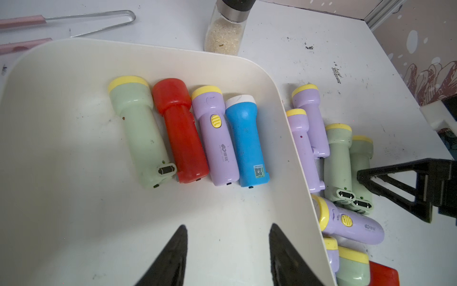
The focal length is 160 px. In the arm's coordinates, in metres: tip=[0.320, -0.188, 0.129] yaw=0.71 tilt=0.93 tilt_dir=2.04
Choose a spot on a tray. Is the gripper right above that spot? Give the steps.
Tray: at (62, 173)
Spot straight below the gripper: (199, 223)
Gap right in the picture: about -0.150 m
Gap up in the picture: about 0.047 m
Picture right, in the arm's axes = (cos(yaw), sin(yaw)) = (cos(0.71), sin(0.71)) = (0.758, 0.652)
Picture up, in the arm's axes = (-sin(yaw), cos(yaw)) = (-0.652, 0.758)
Move = gap right * picture right + gap up * picture up = -0.150 * (0.758, 0.652) + 0.047 * (-0.652, 0.758) = (-0.144, -0.062) m
New position = tip + move = (0.320, -0.188) + (-0.144, -0.062) = (0.176, -0.250) m
Length of the move = sqrt((-0.144)^2 + (-0.062)^2) = 0.157 m
Lined up (within 0.02 m)? 0.157 >= 0.02, so no
